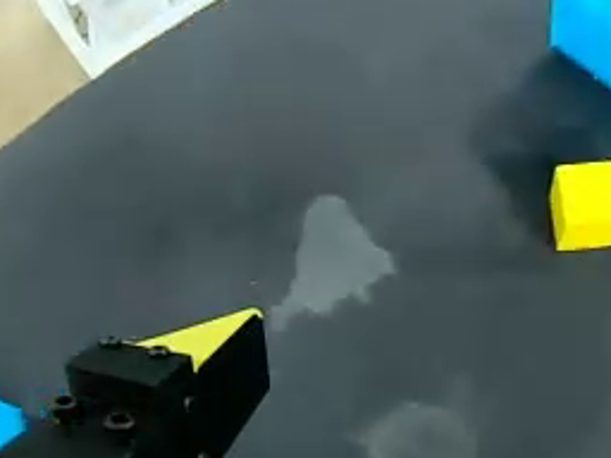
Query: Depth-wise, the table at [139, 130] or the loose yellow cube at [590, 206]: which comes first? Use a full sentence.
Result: Of the table at [139, 130] and the loose yellow cube at [590, 206], the shallower in depth is the loose yellow cube.
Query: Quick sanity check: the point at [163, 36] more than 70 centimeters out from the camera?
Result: Nope
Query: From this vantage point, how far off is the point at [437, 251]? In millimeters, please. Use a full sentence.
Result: Measured from the camera, the point at [437, 251] is 236 millimeters away.
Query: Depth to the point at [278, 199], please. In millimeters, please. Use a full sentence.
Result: The point at [278, 199] appears at a camera distance of 278 millimeters.
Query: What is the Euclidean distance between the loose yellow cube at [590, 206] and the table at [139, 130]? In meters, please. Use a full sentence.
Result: The distance of the loose yellow cube at [590, 206] from the table at [139, 130] is about 0.289 meters.
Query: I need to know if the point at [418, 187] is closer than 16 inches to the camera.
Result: Yep
